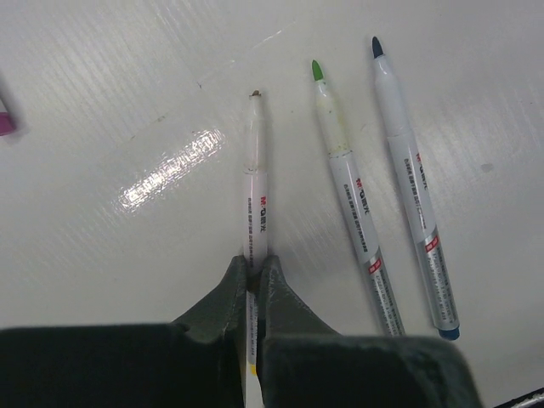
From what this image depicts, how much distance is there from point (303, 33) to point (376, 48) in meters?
0.027

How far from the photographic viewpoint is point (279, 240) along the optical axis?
146 millimetres

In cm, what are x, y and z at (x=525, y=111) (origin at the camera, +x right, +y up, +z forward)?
(9.7, 3.7, 12.7)

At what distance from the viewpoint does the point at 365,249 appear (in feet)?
0.457

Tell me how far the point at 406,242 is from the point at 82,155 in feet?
0.469

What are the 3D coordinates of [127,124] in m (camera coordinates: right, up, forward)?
(-0.059, 0.033, 0.131)

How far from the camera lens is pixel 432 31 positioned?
119 mm

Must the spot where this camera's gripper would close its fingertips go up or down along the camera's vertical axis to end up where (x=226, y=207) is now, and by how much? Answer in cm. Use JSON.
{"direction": "up", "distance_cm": 2.4}

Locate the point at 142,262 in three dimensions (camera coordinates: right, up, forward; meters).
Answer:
(-0.061, -0.025, 0.150)

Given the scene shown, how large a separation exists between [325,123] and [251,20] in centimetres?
4.6

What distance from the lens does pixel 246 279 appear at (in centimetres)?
11.2

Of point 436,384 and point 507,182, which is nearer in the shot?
point 436,384

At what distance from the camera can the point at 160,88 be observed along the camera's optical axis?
0.127 metres

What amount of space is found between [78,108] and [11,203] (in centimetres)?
5.4

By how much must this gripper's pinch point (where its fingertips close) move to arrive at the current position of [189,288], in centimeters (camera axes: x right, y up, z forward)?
(-3.3, -1.3, 0.6)

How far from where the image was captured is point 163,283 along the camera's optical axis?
0.503 ft

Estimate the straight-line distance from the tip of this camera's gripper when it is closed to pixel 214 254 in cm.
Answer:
2.0

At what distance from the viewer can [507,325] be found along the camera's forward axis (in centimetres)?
15.7

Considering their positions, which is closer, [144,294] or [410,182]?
[410,182]

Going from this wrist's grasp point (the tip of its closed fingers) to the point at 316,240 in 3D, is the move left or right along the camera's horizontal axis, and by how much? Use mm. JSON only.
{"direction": "right", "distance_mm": 26}

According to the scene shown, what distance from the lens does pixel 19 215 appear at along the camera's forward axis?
14.4cm

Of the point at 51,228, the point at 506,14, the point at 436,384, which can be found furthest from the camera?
the point at 51,228

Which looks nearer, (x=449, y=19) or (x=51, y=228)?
(x=449, y=19)

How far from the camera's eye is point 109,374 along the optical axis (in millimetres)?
32

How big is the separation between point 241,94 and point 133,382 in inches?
4.45

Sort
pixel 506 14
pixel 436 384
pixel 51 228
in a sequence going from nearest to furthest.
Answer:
pixel 436 384 → pixel 506 14 → pixel 51 228

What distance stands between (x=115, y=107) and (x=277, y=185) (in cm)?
7.1
